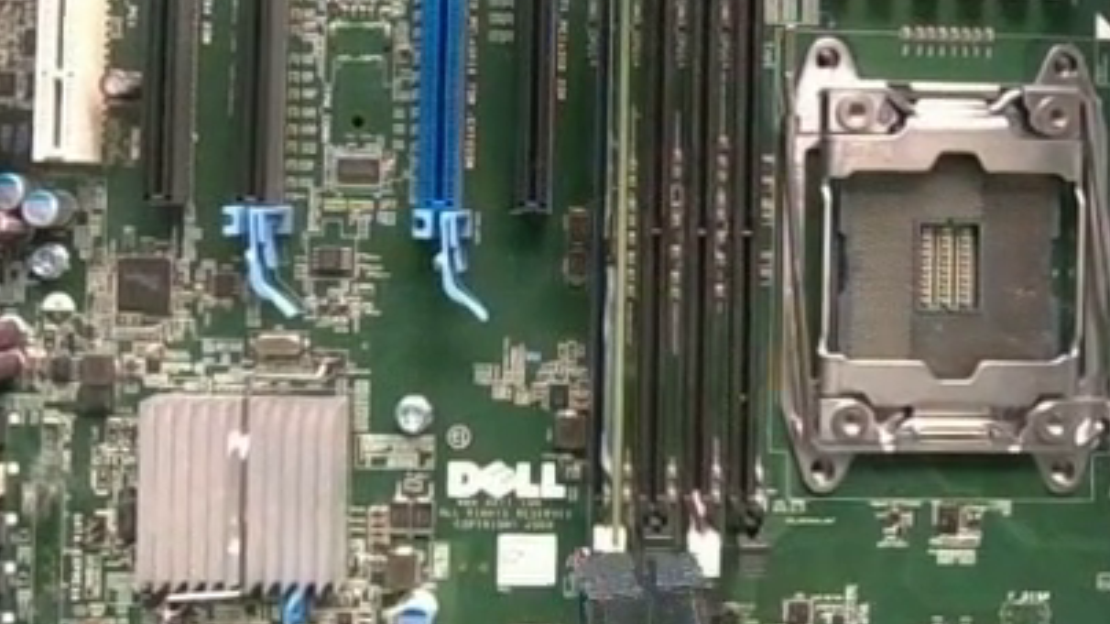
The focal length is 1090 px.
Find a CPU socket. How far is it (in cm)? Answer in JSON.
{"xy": [952, 254], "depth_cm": 25.2}
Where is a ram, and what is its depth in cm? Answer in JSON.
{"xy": [614, 199], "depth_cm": 24.4}
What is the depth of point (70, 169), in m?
0.25
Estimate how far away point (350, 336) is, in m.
0.25
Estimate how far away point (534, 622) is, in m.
0.25
